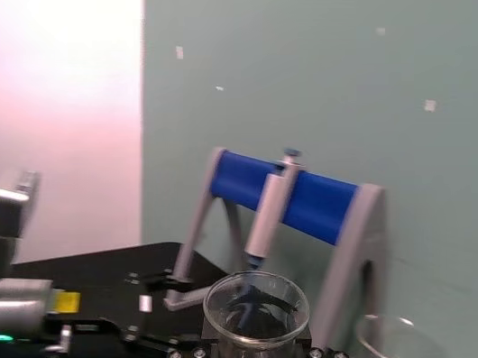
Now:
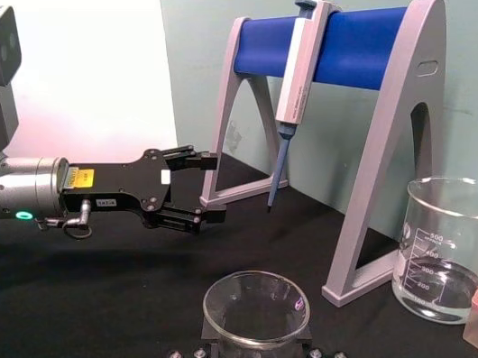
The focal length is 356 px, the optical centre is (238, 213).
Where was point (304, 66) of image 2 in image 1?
[275, 211]
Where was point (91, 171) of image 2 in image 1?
[77, 296]
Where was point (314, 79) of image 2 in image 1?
[282, 222]
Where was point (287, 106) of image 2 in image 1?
[257, 243]
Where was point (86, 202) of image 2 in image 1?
[67, 327]
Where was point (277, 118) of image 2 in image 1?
[248, 251]
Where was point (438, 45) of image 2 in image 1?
[381, 218]
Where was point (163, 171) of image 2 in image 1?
[142, 297]
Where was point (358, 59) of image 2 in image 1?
[319, 215]
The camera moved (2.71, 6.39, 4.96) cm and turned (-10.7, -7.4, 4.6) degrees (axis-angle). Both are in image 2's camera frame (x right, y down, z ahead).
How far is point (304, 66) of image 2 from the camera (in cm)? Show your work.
In image 1: (275, 211)
Lens distortion: small
With the camera's turn undone = (275, 211) rotated by (10.7, 7.4, -4.6) degrees = (321, 138)
Disparity in y = 138 - 66 = 72 px
Pixels from centre = 138 - 213 = -75 px
Depth = (focal length * move down - pixels from centre * move ahead) / disparity = (356 * 6.39 - (-75) * 4.96) / 72 = (2274.84 - (-372)) / 72 = 2646.84 / 72 = 36.8 cm
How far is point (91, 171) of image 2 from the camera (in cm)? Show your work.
In image 1: (77, 296)
Lens distortion: small
With the camera's turn undone = (77, 296) rotated by (10.7, 7.4, -4.6) degrees = (137, 236)
Disparity in y = 236 - 171 = 65 px
Pixels from centre = 236 - 213 = 23 px
Depth = (focal length * move down - pixels from centre * move ahead) / disparity = (356 * 6.39 - 23 * 4.96) / 65 = (2274.84 - 114.08) / 65 = 2160.76 / 65 = 33.2 cm
